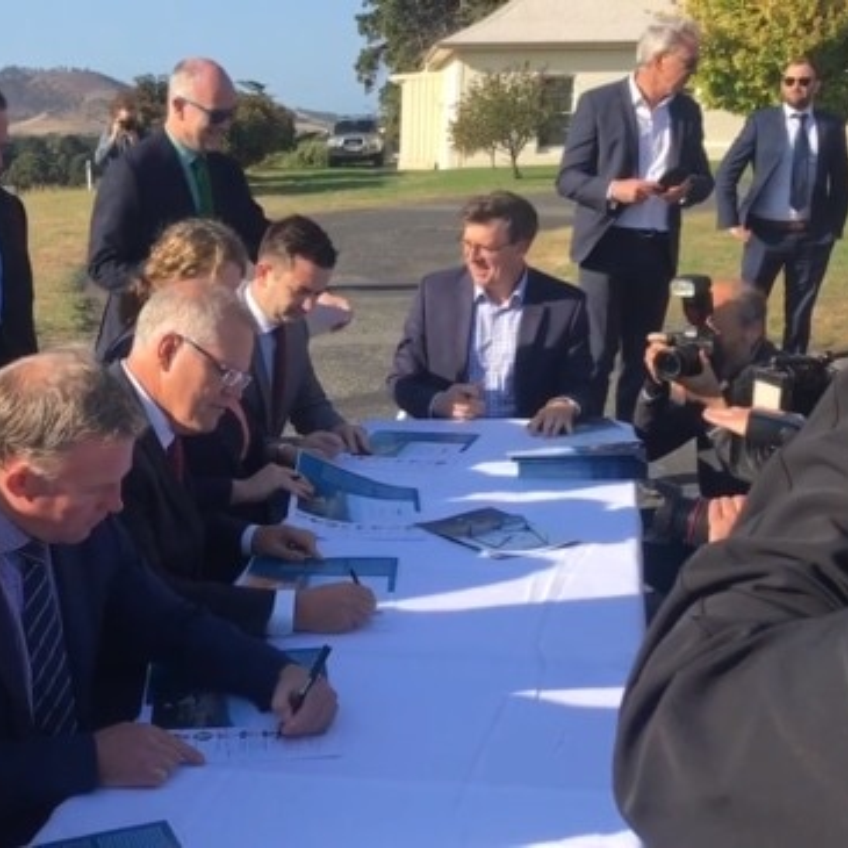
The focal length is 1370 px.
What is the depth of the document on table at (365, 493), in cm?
344.9
